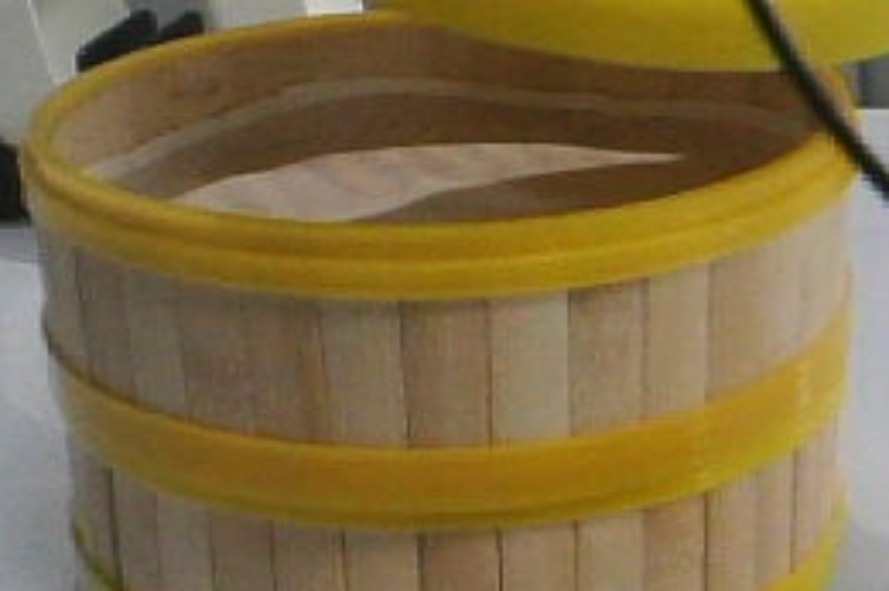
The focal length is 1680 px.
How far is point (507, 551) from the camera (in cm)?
38.5
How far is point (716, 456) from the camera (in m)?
0.396
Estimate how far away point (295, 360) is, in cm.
36.4
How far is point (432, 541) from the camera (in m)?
0.383
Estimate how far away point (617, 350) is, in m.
0.369
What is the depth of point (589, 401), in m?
0.372
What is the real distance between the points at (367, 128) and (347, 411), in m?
0.201
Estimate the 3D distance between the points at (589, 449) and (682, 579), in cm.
4.9
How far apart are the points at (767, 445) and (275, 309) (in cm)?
12.7
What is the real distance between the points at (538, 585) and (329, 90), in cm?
22.1
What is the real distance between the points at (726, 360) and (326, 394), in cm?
9.2
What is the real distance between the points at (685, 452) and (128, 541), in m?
0.142
